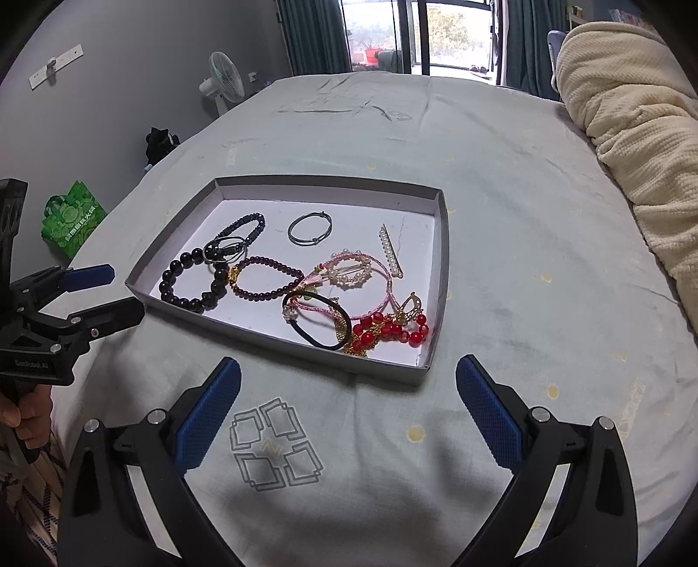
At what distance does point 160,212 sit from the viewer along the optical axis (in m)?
0.353

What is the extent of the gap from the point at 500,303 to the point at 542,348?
55 millimetres

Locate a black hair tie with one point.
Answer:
(316, 321)

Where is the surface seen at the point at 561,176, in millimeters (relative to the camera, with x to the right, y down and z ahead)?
(360, -183, 311)

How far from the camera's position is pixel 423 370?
149mm

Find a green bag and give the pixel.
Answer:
(72,218)

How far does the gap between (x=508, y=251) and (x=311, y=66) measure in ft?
7.736

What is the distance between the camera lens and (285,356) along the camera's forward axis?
0.639ft

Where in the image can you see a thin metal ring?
(310,228)

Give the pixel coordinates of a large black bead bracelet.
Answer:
[192, 284]

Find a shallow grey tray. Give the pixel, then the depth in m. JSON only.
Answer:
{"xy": [441, 279], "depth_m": 0.195}

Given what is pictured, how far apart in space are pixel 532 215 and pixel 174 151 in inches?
30.54

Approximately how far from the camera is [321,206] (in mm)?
298

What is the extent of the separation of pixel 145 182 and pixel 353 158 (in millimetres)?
473

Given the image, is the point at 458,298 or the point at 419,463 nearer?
the point at 419,463

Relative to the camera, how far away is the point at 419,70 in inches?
67.67

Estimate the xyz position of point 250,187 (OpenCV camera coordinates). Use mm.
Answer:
(-122, -127, 311)

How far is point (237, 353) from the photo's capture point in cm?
19.8

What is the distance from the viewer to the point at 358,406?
170mm

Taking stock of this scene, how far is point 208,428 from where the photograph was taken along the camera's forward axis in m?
0.075

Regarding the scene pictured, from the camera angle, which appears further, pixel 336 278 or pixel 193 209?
pixel 193 209

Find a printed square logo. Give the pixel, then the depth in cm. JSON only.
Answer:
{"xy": [275, 445], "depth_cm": 15.4}

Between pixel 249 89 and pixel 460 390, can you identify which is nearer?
pixel 460 390
